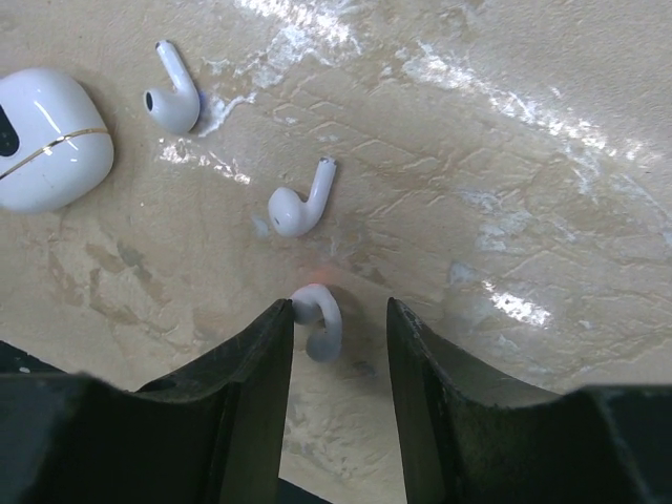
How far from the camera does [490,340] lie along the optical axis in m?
0.152

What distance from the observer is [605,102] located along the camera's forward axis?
125mm

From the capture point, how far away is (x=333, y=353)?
161 millimetres

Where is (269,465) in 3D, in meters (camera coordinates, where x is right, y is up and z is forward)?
(-0.017, -0.048, 0.095)

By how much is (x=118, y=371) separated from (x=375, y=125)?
16.0cm

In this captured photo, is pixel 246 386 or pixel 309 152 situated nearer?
pixel 246 386

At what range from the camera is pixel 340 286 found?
0.158 meters

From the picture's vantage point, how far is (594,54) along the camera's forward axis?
0.122 metres

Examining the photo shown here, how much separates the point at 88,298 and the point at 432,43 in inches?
6.86

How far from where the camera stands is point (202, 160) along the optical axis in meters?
0.155

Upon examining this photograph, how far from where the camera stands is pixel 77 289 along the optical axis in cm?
18.3

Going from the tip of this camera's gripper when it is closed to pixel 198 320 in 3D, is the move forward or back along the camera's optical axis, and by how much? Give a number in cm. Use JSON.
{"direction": "forward", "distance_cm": 2.5}

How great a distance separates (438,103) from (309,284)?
0.260 feet

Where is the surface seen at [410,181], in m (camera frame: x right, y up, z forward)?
(0.023, 0.027, 0.142)

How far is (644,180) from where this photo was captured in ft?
0.421

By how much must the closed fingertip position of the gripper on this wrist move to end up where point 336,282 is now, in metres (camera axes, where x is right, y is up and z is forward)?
(-0.002, 0.009, 0.008)

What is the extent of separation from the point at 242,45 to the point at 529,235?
0.118 m

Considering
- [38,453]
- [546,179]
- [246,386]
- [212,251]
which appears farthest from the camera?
[212,251]

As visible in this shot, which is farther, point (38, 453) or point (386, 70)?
point (386, 70)

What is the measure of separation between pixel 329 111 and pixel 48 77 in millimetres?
98

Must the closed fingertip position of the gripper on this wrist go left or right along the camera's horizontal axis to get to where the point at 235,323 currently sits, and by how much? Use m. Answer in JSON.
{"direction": "left", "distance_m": 0.044}

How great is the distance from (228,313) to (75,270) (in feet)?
0.241

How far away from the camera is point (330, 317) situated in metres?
0.156

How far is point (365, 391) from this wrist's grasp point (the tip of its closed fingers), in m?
0.042

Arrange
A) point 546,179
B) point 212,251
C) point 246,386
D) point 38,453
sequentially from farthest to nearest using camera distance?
point 212,251 > point 546,179 > point 246,386 > point 38,453

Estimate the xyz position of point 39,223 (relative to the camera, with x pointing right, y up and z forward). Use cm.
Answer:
(-13.2, 1.5, 17.7)
